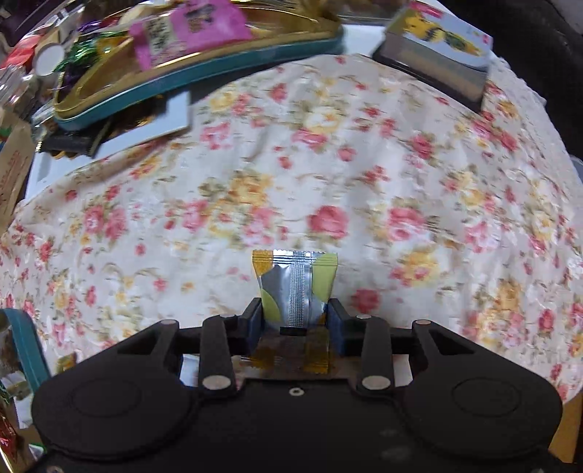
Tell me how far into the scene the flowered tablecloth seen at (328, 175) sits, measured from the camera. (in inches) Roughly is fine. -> 7 inches
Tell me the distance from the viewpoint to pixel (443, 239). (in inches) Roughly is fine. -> 7 inches
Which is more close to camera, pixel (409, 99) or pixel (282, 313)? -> Pixel (282, 313)
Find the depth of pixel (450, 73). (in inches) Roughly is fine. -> 8 inches
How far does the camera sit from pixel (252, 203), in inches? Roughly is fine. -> 7 inches
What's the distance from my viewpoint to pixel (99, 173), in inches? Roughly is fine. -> 7 inches
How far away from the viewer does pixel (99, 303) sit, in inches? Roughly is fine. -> 7 inches
